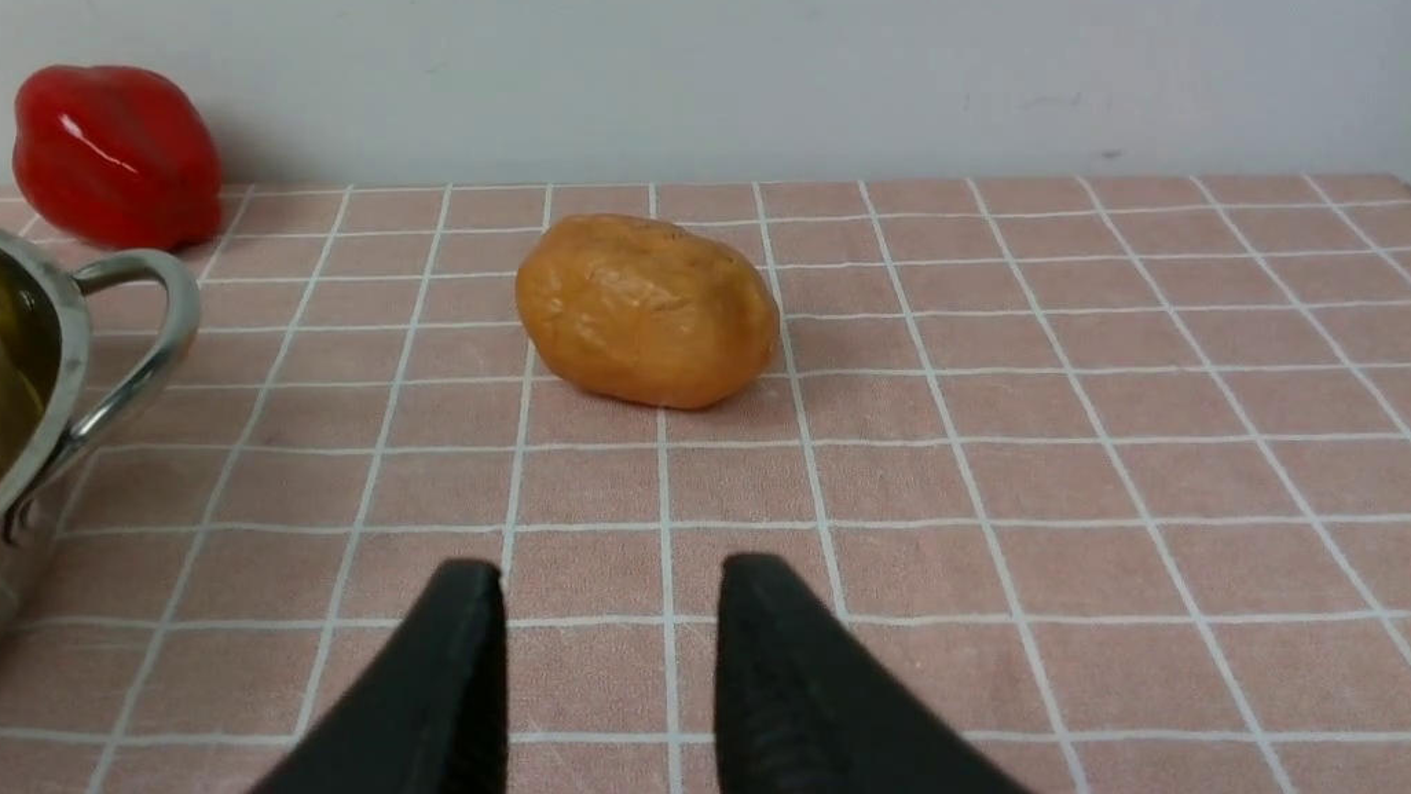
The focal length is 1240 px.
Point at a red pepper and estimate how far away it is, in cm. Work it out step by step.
Pixel: (116, 152)
Endpoints: (14, 155), (219, 159)
Apparent size = sqrt((219 - 14)^2 + (159 - 155)^2) = 205 px
Real size: about 8.5 cm
Depth = focal length * real size / apparent size = 1240 * 8.5 / 205 = 51.4 cm
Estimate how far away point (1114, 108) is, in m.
0.560
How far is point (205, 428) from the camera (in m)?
0.434
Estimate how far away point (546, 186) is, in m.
0.581
